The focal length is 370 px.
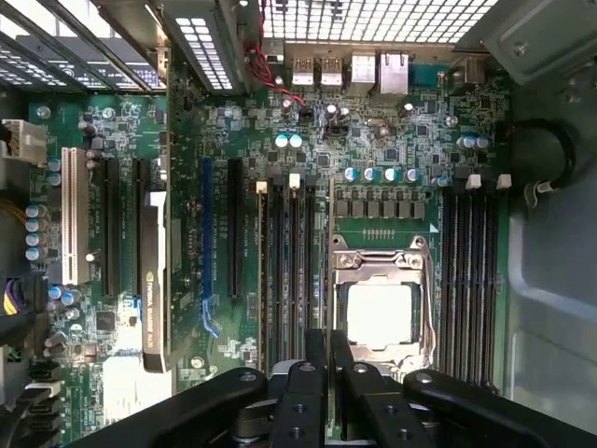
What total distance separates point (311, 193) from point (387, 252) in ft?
0.212

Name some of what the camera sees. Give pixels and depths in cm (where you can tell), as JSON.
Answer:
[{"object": "strip", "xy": [330, 252]}, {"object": "socket", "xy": [378, 313], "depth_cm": 24.2}]

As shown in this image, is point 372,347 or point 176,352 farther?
point 372,347

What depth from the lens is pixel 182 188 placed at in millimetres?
189

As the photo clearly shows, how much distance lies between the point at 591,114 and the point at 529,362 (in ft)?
0.497

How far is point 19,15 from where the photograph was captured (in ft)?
0.487

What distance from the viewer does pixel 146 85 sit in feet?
0.747

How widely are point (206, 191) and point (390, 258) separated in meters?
0.130

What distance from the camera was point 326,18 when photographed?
181 mm

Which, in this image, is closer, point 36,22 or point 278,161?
point 36,22

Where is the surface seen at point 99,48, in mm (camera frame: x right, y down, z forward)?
(-97, -88, 177)

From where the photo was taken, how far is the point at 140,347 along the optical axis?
0.805 ft

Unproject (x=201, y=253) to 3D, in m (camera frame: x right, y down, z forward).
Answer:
(-0.060, 0.016, 0.232)

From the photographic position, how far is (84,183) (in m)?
0.232

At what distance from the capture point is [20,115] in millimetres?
235

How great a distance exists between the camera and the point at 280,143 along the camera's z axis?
23.5 centimetres

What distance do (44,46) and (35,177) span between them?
9.7 centimetres
